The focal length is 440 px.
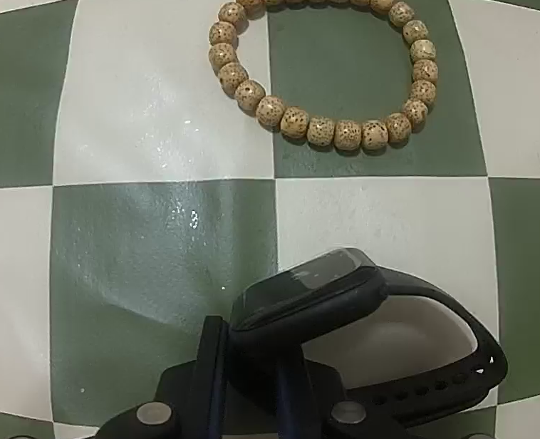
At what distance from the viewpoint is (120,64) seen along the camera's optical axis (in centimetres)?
14.6

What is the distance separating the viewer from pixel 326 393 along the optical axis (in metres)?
0.084

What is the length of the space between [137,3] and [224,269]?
0.108 m

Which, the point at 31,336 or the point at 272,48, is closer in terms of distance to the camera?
the point at 31,336

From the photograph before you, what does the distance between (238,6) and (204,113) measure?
45mm

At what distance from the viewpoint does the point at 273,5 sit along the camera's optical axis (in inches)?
5.98

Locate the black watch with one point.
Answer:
(356,328)

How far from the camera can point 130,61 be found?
0.146 meters

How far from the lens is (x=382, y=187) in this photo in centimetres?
14.1

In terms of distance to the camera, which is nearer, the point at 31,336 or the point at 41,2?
the point at 31,336

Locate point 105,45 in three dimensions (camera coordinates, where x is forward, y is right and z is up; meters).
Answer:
(0.147, -0.061, 0.065)

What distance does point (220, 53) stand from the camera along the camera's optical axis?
0.142m

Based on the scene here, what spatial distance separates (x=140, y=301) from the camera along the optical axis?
132mm

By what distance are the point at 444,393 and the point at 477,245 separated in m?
0.054

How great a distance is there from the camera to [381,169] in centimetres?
14.2

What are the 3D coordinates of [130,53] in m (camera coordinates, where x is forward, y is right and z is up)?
(0.146, -0.051, 0.061)

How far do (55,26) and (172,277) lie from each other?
0.367 ft
